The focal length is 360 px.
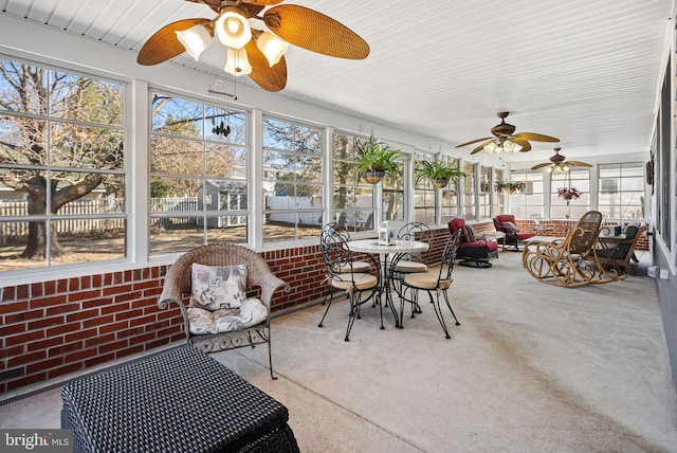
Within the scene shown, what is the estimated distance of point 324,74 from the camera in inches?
134

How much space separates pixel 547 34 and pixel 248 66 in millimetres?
2203

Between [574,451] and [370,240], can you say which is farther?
[370,240]

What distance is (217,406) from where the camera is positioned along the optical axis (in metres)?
1.41

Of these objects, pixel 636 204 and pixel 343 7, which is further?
pixel 636 204

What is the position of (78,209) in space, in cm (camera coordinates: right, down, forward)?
(-197, -13, 272)

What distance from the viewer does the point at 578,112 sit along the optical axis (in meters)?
4.81

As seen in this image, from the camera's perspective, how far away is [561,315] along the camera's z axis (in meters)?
3.82

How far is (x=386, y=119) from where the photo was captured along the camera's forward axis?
5180 mm

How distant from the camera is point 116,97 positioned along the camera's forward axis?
9.41ft

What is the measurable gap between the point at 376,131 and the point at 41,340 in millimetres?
4467

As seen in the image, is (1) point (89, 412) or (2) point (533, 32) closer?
(1) point (89, 412)

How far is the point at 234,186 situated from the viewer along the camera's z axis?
367cm

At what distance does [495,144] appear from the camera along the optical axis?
4.86 m

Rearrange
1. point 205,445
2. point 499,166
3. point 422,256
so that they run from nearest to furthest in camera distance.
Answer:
point 205,445, point 422,256, point 499,166

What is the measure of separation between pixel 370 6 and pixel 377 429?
2.47 m

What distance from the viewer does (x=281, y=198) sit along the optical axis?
13.6ft

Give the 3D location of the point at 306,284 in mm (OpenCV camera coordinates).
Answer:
(-384, 687, 4258)

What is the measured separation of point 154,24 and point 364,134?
10.3 ft

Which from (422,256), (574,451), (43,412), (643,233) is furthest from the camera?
(643,233)

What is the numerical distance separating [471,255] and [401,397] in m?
4.86

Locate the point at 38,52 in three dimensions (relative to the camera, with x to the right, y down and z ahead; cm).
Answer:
(-202, -117, 240)

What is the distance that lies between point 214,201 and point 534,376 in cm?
306
